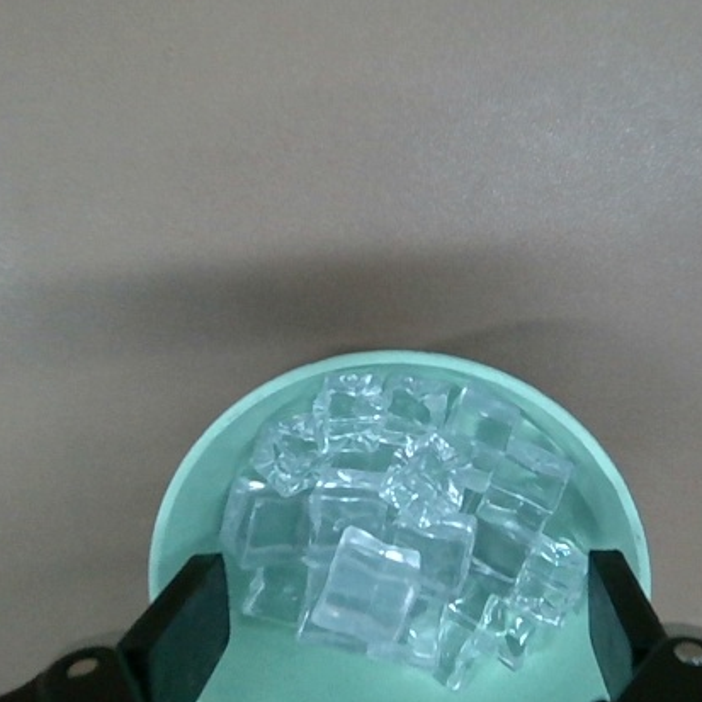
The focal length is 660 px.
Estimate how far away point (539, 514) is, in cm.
20.0
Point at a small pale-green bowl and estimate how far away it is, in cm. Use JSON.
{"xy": [274, 684], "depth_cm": 20.0}
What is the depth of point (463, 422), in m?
0.193
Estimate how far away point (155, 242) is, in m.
0.214
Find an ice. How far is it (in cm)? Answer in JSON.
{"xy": [373, 580], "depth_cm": 20.5}
